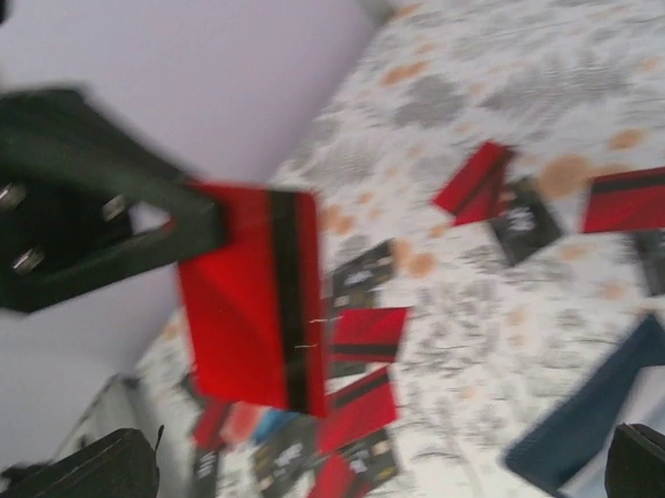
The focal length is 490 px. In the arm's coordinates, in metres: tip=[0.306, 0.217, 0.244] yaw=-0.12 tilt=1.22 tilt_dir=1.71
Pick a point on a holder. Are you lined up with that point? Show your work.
Holder: at (599, 417)
Spot straight below the gripper: below the image
Gap right in the image ≈ 0.004 m
Gap up in the image ≈ 0.070 m
Image right, in the arm's axes = (cos(yaw), sin(yaw)) = (cos(-0.12), sin(-0.12)) = (0.993, -0.120)
Image up, in the arm's axes = (-sin(yaw), cos(yaw)) = (0.120, 0.993)
Move = gap right × image right + gap up × image up = 0.004 × (0.993, -0.120) + 0.070 × (0.120, 0.993) = (0.012, 0.069) m
Target = tip + move = (0.306, 0.217) + (0.012, 0.069) = (0.318, 0.286) m
Length of the move = √(0.012² + 0.069²) = 0.070 m
Lined up (within 0.02 m)? 0.070 ≥ 0.02, so no
